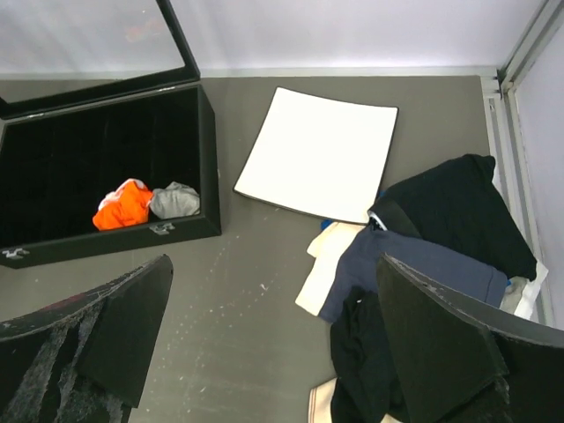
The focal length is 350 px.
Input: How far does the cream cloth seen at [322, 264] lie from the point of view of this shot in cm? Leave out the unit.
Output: 47.7
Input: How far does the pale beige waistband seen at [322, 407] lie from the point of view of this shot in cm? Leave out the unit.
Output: 40.5
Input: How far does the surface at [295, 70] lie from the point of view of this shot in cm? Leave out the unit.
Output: 65.4
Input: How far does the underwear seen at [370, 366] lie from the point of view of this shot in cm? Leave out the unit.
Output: 36.4
